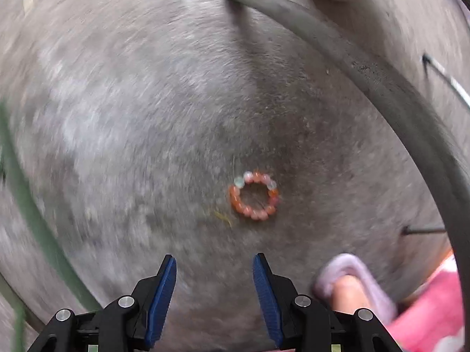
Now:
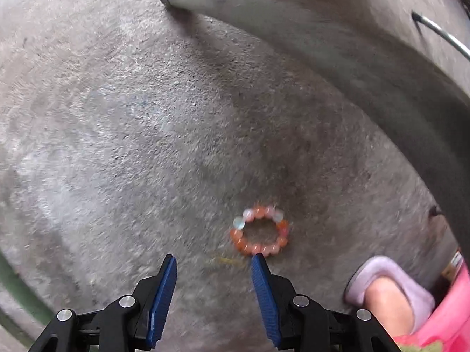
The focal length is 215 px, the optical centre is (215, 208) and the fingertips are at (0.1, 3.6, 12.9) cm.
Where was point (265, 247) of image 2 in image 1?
[255, 211]
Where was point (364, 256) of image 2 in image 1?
[336, 249]
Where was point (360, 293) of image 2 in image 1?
[327, 284]
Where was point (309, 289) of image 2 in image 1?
[282, 267]
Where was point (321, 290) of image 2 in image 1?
[293, 272]
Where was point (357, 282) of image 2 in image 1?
[327, 272]
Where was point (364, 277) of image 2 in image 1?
[333, 269]
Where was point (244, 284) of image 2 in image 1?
[228, 244]
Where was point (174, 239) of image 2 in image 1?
[179, 183]
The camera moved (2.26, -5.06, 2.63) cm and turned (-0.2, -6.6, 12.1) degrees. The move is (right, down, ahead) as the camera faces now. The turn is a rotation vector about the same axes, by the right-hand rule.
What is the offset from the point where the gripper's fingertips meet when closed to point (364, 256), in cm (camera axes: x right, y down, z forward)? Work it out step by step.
In image 1: (336, 249)
Lens distortion: too large to triangulate
Depth ~ 25.2 cm
Right of the camera ~ 21.5 cm
Down from the camera ~ 6.9 cm
From the fingertips = (right, down, depth) - fingertips = (21.5, 6.9, 25.2) - (0.1, 3.6, 12.9) = (21.4, 3.3, 12.3) cm
Between the fingers? no
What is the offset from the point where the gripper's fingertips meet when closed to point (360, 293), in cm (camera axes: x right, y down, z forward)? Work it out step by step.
In image 1: (327, 284)
Lens distortion: too large to triangulate
Depth ~ 25.4 cm
Right of the camera ~ 21.9 cm
Down from the camera ~ 12.8 cm
From the fingertips = (right, down, depth) - fingertips = (21.9, 12.8, 25.4) - (0.1, 3.6, 12.9) = (21.8, 9.2, 12.5) cm
Between the fingers? no
